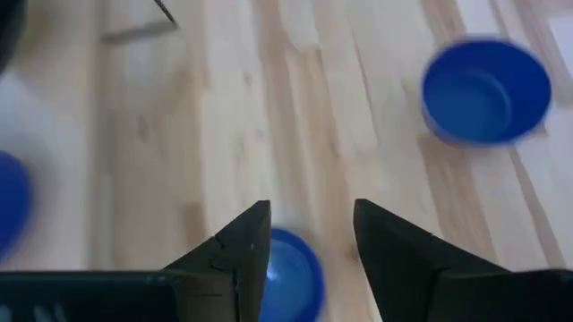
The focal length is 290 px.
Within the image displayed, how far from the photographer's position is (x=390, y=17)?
385mm

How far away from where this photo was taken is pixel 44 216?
1.313 feet

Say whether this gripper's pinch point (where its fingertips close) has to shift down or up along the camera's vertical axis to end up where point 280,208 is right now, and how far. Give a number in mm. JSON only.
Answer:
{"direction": "down", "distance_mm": 34}

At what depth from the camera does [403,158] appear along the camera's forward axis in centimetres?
34.0

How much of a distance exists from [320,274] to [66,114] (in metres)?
0.435

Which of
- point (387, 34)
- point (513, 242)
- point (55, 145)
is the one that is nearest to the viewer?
point (513, 242)

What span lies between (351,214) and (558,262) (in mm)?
208

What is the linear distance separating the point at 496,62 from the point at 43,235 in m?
0.611

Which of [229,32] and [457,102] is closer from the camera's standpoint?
[457,102]

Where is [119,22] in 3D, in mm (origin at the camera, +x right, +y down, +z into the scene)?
(-271, -227, 460)

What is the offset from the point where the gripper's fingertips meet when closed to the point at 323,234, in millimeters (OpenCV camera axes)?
(30, 62, 225)

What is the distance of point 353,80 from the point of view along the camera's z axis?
1.223 feet

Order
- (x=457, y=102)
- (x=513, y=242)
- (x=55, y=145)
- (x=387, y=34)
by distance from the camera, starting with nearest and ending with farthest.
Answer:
(x=513, y=242)
(x=457, y=102)
(x=387, y=34)
(x=55, y=145)

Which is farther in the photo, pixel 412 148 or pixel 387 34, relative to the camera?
pixel 387 34

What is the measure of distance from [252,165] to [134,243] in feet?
0.598

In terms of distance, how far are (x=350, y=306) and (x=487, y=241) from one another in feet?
0.530

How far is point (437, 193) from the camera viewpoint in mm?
325

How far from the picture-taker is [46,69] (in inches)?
18.19

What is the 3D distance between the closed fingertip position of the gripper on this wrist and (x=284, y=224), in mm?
241

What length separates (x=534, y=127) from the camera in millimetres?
285

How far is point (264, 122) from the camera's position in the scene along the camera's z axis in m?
0.378

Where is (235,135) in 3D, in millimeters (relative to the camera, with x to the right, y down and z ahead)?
(-69, -38, 380)

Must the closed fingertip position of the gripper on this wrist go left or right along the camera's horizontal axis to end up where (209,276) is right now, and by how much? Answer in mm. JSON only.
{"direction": "left", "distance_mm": 23}

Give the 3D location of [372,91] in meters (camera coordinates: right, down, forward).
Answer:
(0.107, -0.092, 0.365)

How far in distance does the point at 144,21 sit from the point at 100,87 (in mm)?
124

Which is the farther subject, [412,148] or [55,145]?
[55,145]

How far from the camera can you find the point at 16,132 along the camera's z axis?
1.457ft
